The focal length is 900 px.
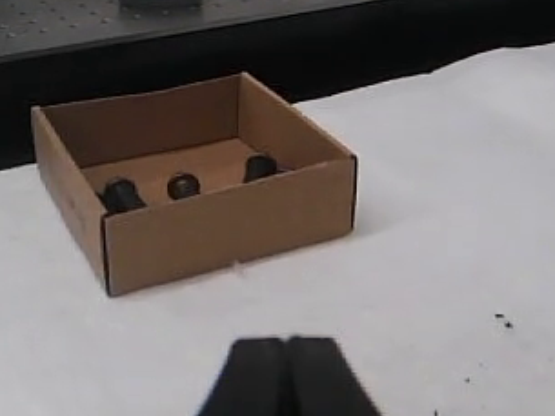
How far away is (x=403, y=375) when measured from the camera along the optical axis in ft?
1.361

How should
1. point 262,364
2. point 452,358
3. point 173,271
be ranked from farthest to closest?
1. point 173,271
2. point 452,358
3. point 262,364

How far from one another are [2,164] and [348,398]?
595 millimetres

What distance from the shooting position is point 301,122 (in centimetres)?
55.4

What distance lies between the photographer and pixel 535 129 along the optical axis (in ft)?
2.152

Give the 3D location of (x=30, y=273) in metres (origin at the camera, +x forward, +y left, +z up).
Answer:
(0.485, 0.133, -0.035)

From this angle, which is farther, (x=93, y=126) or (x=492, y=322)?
(x=93, y=126)

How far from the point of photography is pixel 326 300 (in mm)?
466

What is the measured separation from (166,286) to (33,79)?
0.241 meters

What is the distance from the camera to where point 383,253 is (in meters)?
0.507

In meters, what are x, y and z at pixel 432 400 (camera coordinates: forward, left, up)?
(0.399, -0.068, -0.084)

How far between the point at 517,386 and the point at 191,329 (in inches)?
6.08

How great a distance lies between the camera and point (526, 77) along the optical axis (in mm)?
747

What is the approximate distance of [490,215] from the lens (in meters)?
0.545

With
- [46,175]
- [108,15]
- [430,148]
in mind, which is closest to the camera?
[46,175]

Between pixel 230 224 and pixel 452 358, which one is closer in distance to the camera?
pixel 452 358

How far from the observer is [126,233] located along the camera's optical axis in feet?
1.479

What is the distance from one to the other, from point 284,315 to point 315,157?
0.410 ft

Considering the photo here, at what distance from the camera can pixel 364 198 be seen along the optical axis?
1.842ft

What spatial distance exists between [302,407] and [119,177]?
0.456 metres

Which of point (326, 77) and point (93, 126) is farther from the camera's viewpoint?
point (326, 77)

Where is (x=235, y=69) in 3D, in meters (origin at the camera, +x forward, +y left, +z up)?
(0.725, 0.034, 0.113)

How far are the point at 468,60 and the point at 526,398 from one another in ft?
1.430
